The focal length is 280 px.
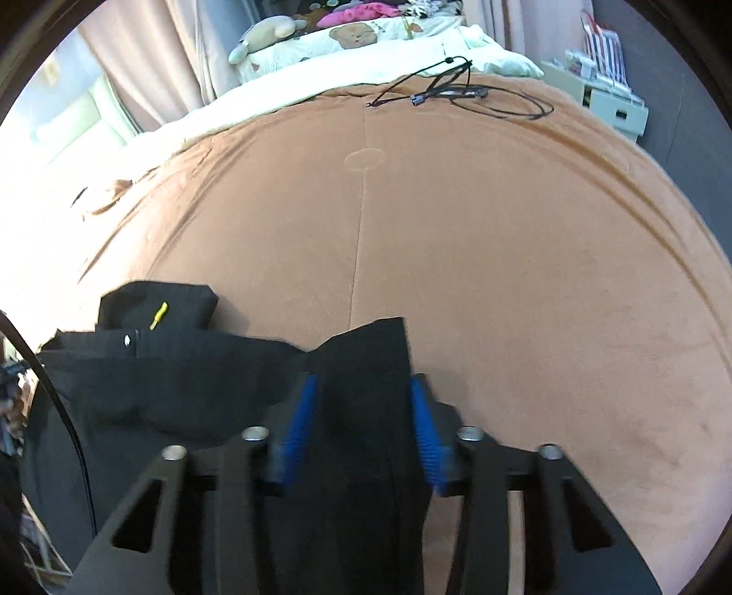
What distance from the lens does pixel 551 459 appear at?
62mm

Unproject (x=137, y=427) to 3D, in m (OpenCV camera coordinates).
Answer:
(-0.186, 0.097, 0.165)

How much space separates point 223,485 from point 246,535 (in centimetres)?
1.8

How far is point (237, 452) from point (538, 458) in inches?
3.39

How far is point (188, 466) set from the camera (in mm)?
63

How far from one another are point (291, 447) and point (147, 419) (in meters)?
0.181

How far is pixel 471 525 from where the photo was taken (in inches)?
1.84

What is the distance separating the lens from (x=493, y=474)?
6.2 centimetres

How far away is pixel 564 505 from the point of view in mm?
47

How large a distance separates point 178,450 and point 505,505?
0.092m

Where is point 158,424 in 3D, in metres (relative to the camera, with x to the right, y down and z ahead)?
(-0.156, 0.087, 0.163)

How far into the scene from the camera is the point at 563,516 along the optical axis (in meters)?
0.043

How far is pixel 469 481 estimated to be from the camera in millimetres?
63

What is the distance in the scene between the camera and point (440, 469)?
6.8cm

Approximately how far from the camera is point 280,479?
0.210 feet

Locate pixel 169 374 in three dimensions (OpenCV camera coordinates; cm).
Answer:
(-14.6, 4.9, 17.6)
